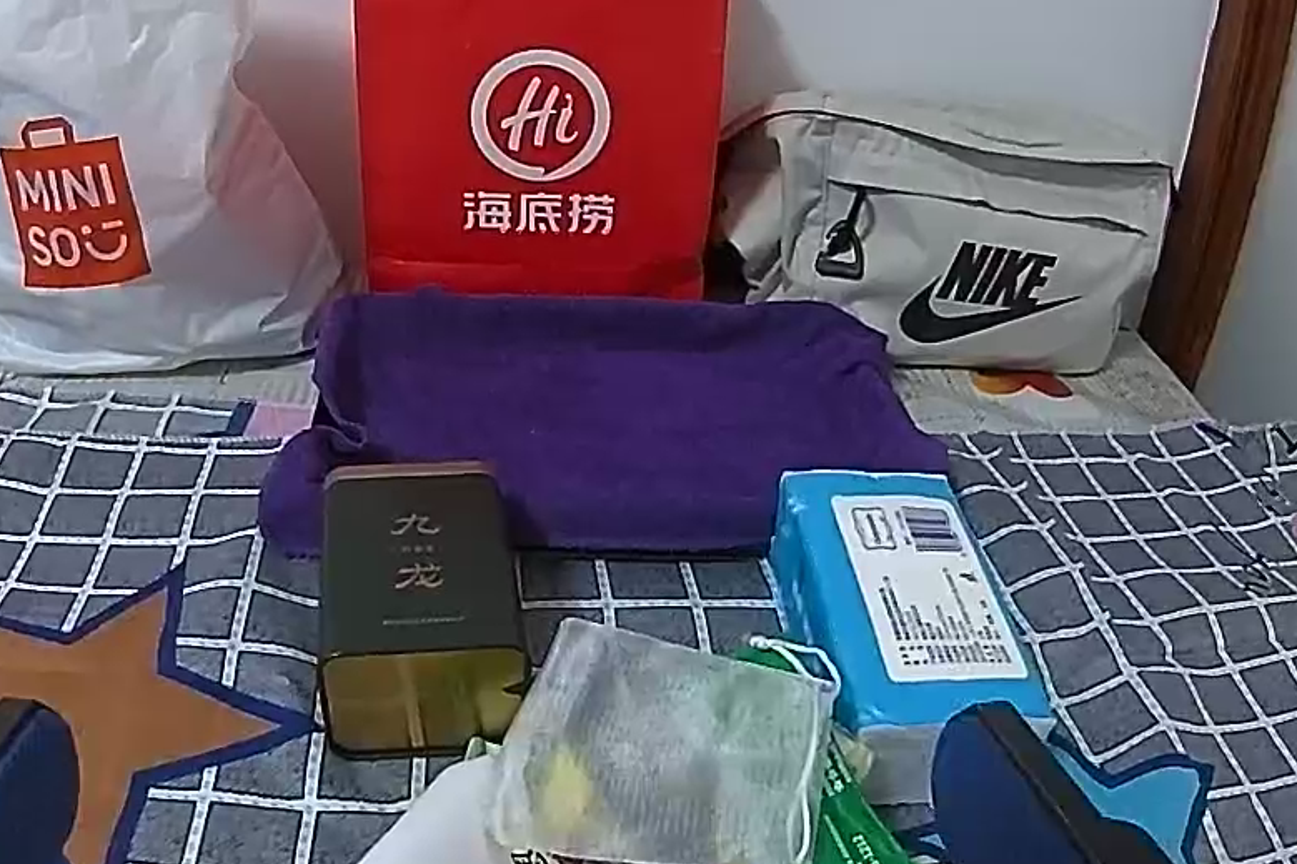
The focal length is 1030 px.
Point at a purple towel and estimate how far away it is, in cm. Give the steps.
Location: (630, 422)
Endpoints: (315, 421), (909, 421)
Size in the image = 909 - 315 = 594 px
Actual size ≈ 34.2 cm
Depth = focal length * actual size / size in the image = 1030 * 34.2 / 594 = 59.3 cm
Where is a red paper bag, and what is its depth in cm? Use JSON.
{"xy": [538, 60], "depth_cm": 59.2}
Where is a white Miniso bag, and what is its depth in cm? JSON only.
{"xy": [130, 212], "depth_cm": 54.2}
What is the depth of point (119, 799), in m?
0.369
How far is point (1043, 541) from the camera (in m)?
0.506
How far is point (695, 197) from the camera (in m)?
0.641
